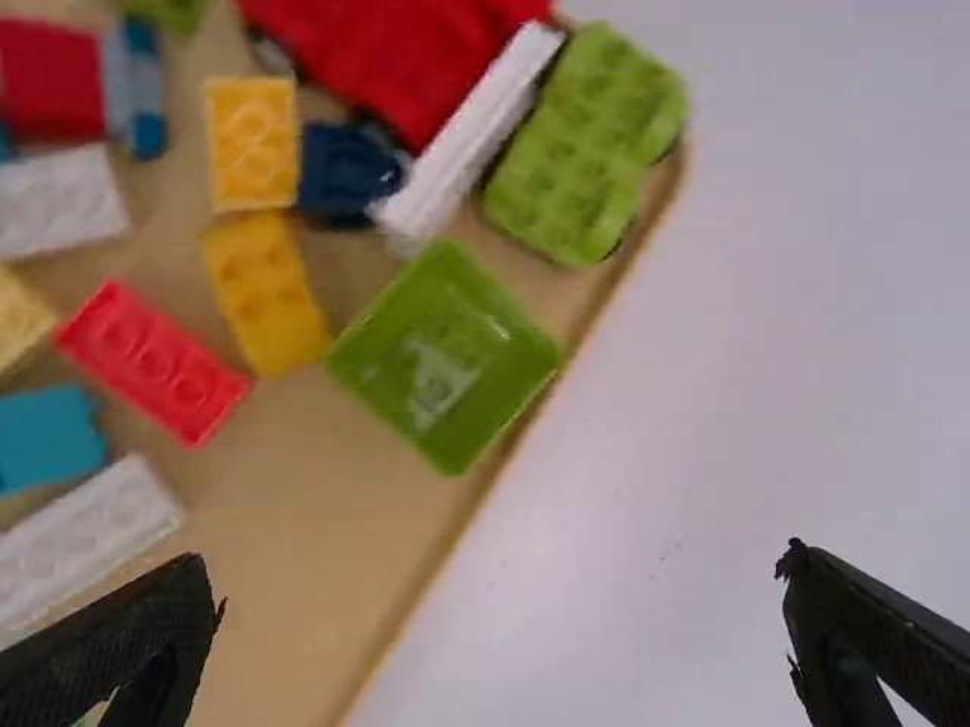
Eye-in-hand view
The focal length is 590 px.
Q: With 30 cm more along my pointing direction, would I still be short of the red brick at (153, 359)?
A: no
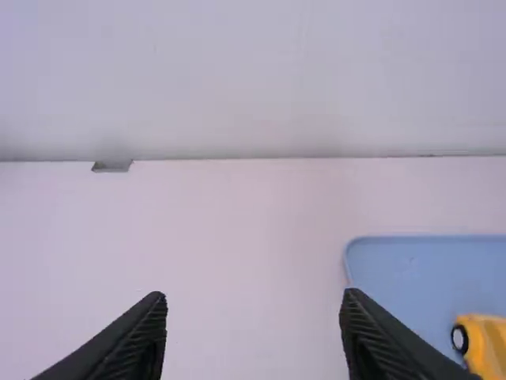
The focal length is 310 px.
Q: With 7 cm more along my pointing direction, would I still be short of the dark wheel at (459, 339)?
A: yes
